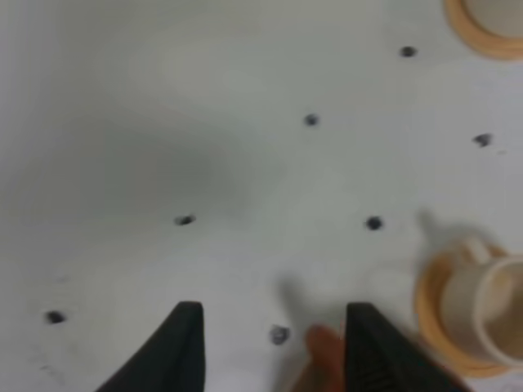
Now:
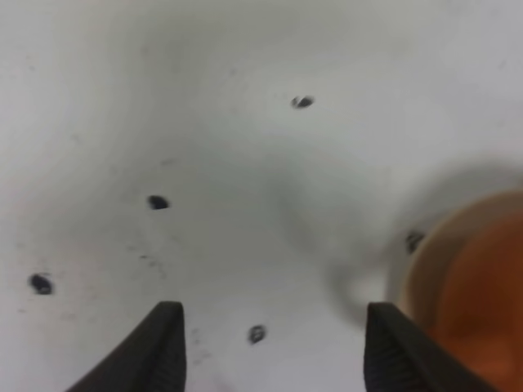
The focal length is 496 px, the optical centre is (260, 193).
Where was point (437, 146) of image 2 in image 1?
[312, 258]
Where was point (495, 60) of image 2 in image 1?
[357, 185]
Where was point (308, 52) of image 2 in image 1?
[208, 177]
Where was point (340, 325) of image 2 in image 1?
out of view
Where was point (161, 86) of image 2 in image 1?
[77, 211]
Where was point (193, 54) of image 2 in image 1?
[106, 181]
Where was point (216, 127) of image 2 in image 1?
[127, 246]
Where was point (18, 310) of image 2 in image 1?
out of view
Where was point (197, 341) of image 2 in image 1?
out of view
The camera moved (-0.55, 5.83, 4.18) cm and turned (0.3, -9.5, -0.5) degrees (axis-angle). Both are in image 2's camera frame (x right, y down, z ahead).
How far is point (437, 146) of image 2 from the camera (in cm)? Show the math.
Same point in image 1: (312, 258)
Lens distortion: small
Corrected for the turn = (312, 258) rotated by (-0.3, 9.5, 0.5) degrees = (397, 264)
Parallax in y = 264 - 146 = 118 px
Pixels from centre = 264 - 193 = 71 px
Depth = (focal length * move down - pixels from centre * move ahead) / parallax = (496 * 5.83 - 71 * 4.18) / 118 = (2891.68 - 296.78) / 118 = 2594.9 / 118 = 22.0 cm
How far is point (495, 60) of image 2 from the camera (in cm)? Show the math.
Same point in image 1: (357, 185)
Lens distortion: small
Corrected for the turn = (357, 185) rotated by (-0.3, 9.5, 0.5) degrees = (446, 189)
Parallax in y = 189 - 60 = 129 px
Pixels from centre = 189 - 193 = -4 px
Depth = (focal length * move down - pixels from centre * move ahead) / parallax = (496 * 5.83 - (-4) * 4.18) / 129 = (2891.68 - (-16.72)) / 129 = 2908.4 / 129 = 22.5 cm
